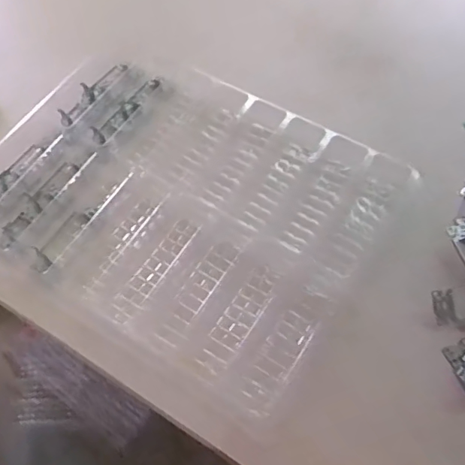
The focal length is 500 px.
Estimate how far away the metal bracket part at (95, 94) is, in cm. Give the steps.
Edges: (124, 64), (63, 126)
True size ≈ 11.2 cm
Size in the image = √((124 - 63)² + (126 - 64)²) = 87 px
Depth = focal length × true size / size in the image = 500 × 11.2 / 87 = 64.4 cm
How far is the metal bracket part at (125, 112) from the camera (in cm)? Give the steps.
Edges: (92, 138), (161, 83)
True size ≈ 11.1 cm
Size in the image = √((161 - 92)² + (138 - 83)²) = 88 px
Depth = focal length × true size / size in the image = 500 × 11.1 / 88 = 63.1 cm
